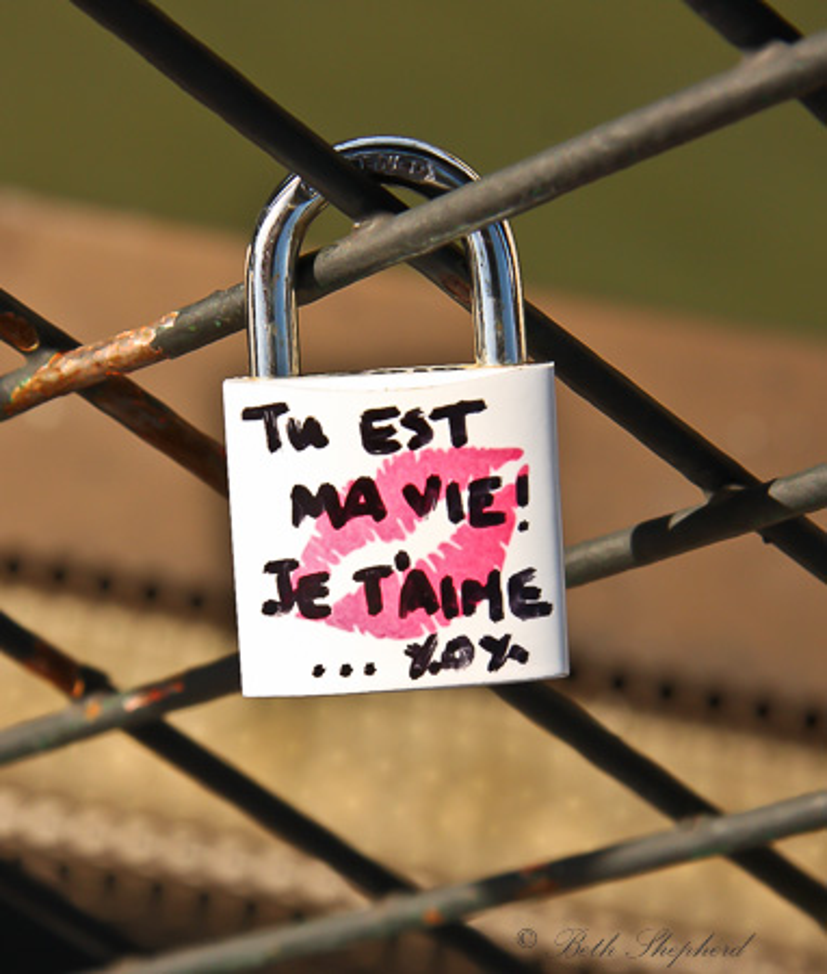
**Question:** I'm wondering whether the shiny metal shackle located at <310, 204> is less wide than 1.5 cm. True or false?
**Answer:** False

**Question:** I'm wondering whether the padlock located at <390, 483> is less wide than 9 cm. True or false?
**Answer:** True

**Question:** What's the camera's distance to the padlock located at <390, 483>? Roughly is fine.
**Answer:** Approx. 26 cm

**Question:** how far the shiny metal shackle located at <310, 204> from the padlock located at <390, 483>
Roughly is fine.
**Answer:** Approx. 4 cm

